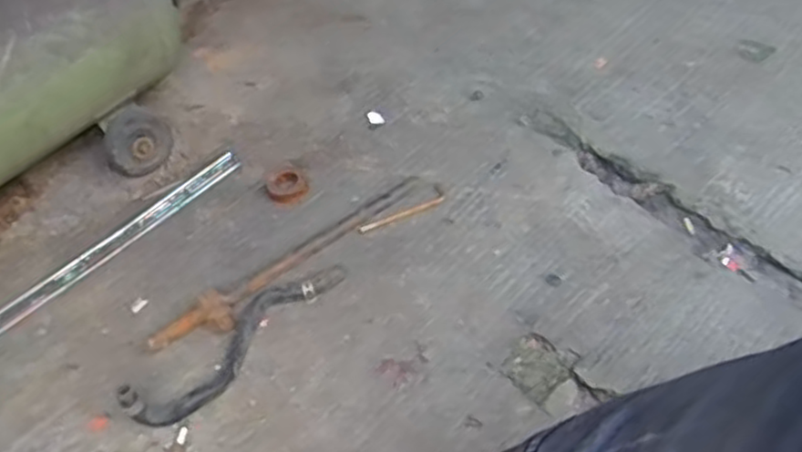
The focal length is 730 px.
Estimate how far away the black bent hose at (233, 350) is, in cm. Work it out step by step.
Endpoints: (130, 417), (346, 272)
Physical size ≈ 35.7 cm
Size in pixels = √((346 - 130)² + (417 - 272)²) = 260 px
Distance from the camera = focal length · physical size / size in pixels = 730 · 35.7 / 260 = 100.2 cm
